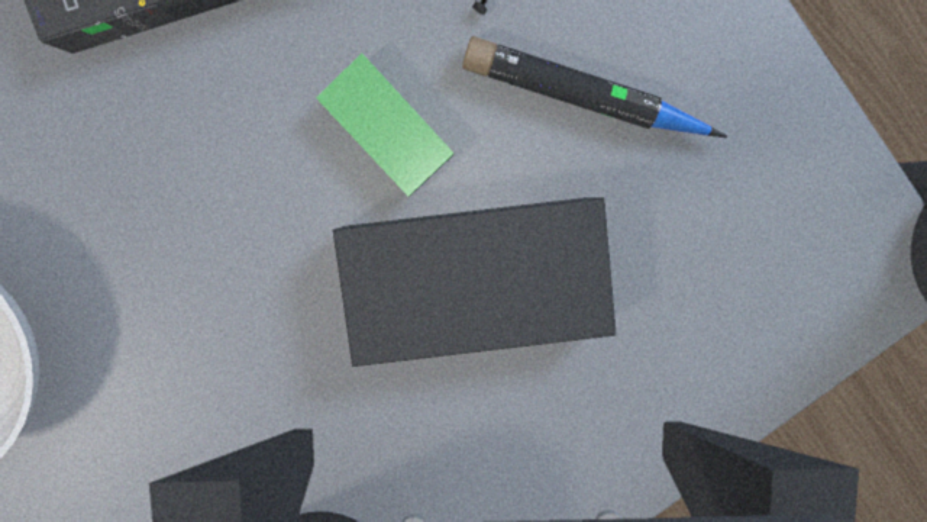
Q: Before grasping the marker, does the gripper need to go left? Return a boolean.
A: false
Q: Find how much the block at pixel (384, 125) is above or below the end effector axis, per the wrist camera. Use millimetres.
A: A correction of 98 mm up.
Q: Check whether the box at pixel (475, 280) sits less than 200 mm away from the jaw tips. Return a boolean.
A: true
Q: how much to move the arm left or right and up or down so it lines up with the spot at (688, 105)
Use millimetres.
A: 106 mm to the right and 110 mm up should do it.
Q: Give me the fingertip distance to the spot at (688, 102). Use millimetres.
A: About 206 mm straight-line.
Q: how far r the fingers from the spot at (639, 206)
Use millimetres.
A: Around 171 mm, I'd say.
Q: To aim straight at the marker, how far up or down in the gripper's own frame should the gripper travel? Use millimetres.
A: Approximately 115 mm up.
